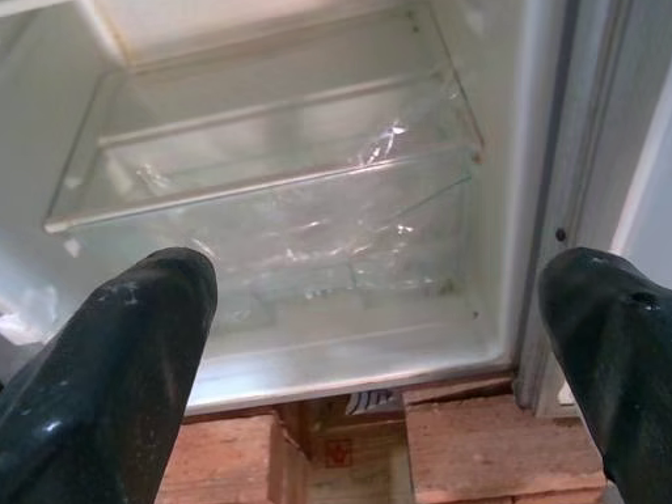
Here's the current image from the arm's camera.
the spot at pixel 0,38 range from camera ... 43.2 cm
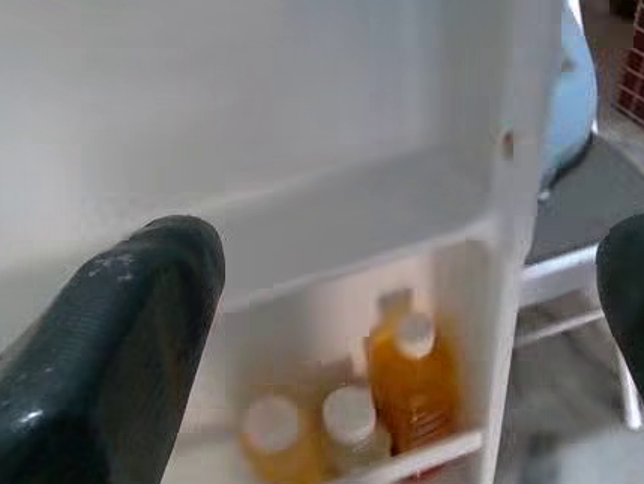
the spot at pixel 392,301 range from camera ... 46.2 cm
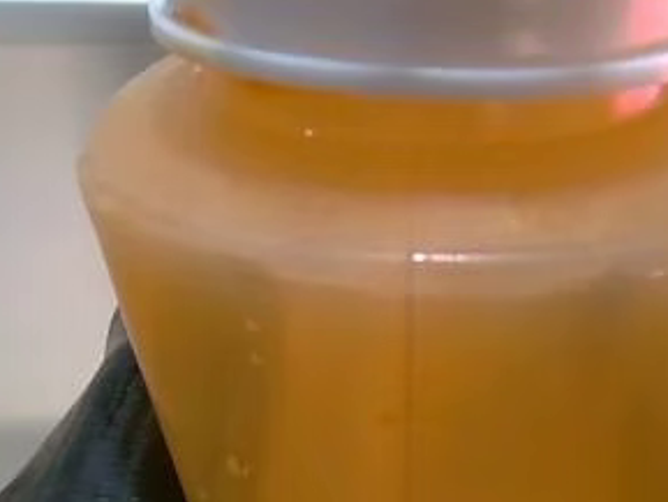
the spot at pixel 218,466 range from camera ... 6.0 cm
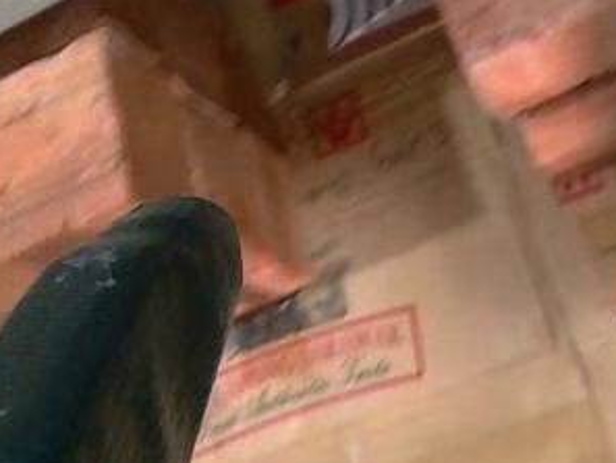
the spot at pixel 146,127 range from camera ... 41.1 cm
